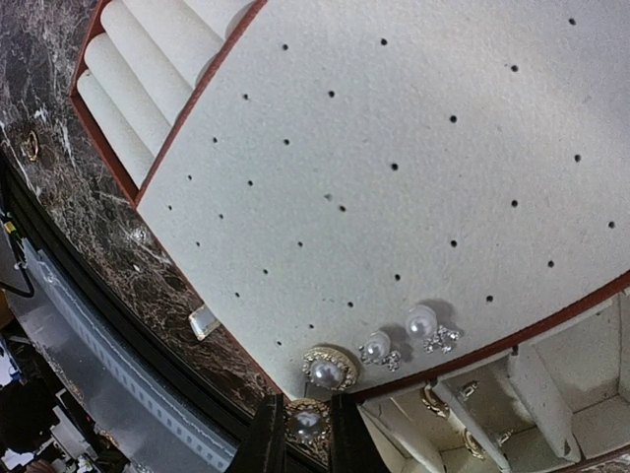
Input: Given the surface at (544, 414) and the surface at (184, 447), return the one closer to the camera.
Output: surface at (544, 414)
Input: In this image, is the surface at (235, 429) over 0.26 m away from the camera? (yes/no)
Output: No.
Input: The surface at (40, 35) or the surface at (288, 303), which one's closer?
Output: surface at (288, 303)
Input: For this photo, is the surface at (278, 44) or the surface at (448, 445) closer to the camera?
Output: surface at (278, 44)
Input: Give me the direct distance from the surface at (184, 447) to the surface at (235, 429). I need it in metres. Just the number.
Output: 0.114
